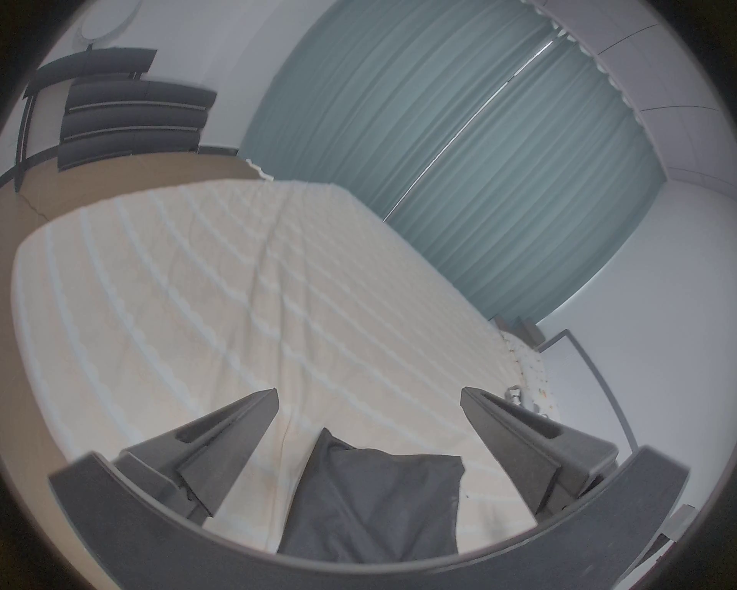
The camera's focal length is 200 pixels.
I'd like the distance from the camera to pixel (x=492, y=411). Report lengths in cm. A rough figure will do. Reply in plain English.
It's roughly 6 cm from the lens.
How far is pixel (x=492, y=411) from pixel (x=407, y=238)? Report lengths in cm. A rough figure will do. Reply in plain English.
I get 161 cm.
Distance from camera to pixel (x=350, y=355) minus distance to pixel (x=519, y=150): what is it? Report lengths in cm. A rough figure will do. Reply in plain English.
Just about -66 cm.
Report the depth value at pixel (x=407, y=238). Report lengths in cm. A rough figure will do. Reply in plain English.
About 156 cm from the camera.
